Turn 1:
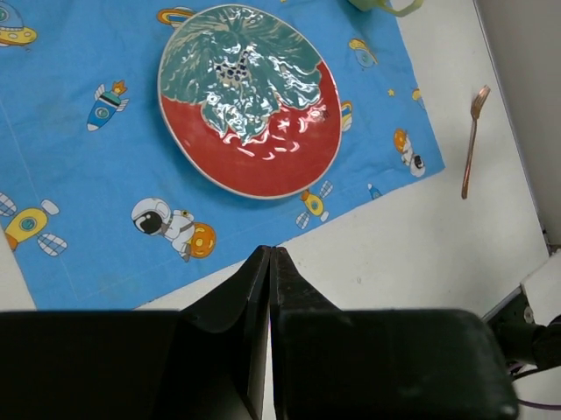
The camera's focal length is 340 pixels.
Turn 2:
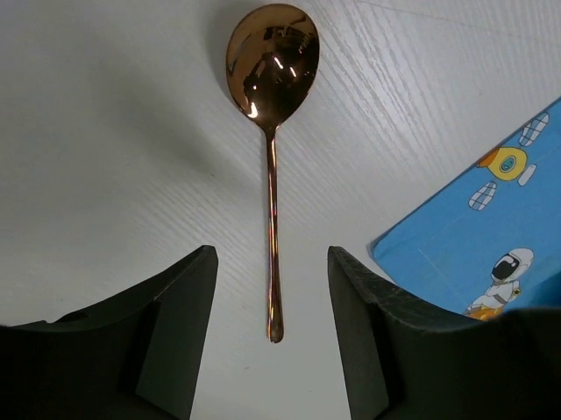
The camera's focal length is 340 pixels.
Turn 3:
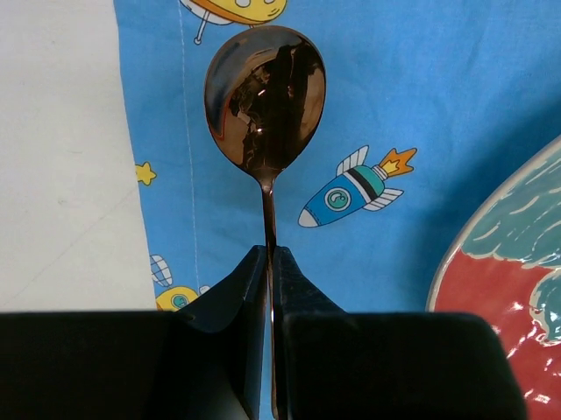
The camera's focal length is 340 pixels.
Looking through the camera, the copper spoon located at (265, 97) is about 11.8 cm away.
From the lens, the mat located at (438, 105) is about 12.8 cm away.
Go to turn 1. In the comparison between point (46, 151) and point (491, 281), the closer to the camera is point (46, 151).
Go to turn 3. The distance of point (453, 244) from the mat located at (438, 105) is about 5.2 cm.
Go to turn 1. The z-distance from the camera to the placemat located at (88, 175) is 30.6 cm.
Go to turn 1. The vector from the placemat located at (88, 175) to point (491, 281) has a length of 61.3 cm.
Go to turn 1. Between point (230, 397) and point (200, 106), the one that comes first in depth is point (230, 397).
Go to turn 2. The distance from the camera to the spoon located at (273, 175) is 18.1 cm.
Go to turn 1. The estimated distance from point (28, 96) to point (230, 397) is 33.7 cm.
